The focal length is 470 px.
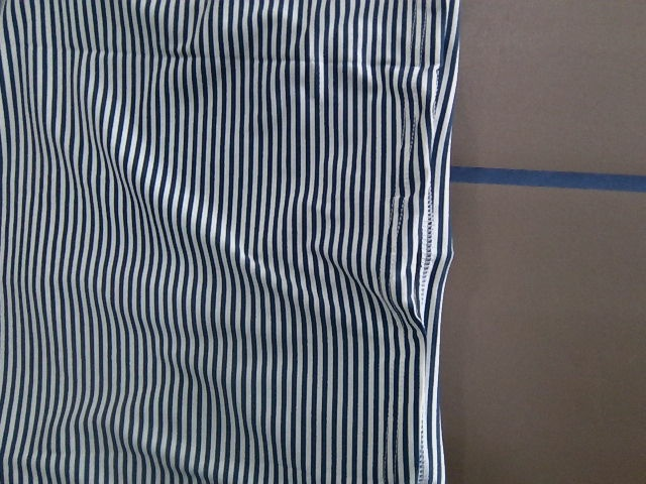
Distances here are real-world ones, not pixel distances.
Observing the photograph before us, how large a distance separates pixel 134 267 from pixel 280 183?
10.9cm

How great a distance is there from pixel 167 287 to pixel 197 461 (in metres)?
0.11

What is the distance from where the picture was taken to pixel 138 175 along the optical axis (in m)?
0.30

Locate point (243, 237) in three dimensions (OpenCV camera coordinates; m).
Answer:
(-0.051, -0.002, 0.295)

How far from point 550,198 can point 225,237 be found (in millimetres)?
202

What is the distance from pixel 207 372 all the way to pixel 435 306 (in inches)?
5.83

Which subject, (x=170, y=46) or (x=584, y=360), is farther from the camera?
(x=170, y=46)

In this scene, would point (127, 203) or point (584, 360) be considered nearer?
point (584, 360)

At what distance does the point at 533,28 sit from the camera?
0.29 m

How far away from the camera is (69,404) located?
0.31m

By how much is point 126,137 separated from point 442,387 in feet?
0.84

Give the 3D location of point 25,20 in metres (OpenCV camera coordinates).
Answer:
(-0.201, -0.149, 0.313)

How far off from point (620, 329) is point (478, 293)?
0.09 metres

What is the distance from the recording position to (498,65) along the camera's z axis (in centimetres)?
29.0

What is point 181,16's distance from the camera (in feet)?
0.99

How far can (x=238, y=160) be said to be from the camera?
0.993 feet

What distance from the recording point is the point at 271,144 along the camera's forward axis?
30.0 cm

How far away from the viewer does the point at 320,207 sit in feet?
0.95

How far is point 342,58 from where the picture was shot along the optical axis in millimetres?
293

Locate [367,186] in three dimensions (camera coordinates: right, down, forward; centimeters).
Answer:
(2.7, -3.4, 28.8)
